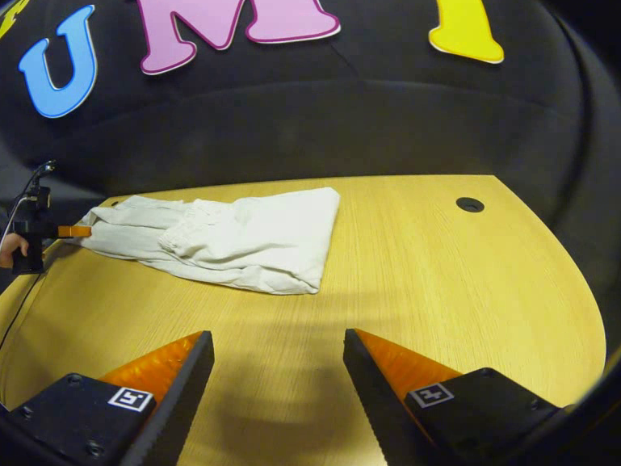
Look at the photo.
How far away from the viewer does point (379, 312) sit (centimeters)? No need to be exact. Point (379, 312) sits about 26cm away.
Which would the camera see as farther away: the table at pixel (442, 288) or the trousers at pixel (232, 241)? The trousers is more distant.
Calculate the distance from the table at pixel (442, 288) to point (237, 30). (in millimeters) Somewhere around 536mm.
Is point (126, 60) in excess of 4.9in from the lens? yes
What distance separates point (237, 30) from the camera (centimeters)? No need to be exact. 30cm, roughly.
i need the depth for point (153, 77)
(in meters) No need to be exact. Close to 0.34m.
